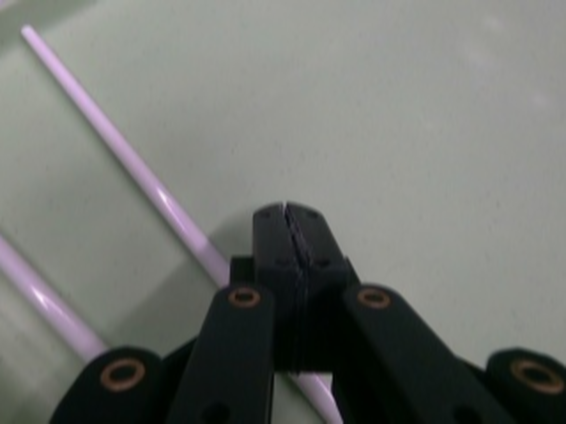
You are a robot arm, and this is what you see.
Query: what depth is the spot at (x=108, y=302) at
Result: 10.1cm
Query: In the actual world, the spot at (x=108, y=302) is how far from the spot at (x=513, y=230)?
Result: 13.5cm
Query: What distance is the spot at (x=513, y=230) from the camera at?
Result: 14.0cm
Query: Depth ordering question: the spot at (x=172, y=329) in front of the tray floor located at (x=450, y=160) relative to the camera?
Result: yes
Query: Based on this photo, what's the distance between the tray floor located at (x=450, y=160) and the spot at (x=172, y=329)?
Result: 11.4cm
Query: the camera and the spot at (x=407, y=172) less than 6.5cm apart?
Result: no
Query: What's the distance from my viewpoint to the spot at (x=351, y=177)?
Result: 13.4cm
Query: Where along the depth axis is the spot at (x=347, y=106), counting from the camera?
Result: 14.6cm
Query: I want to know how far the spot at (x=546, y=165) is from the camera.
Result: 15.6cm
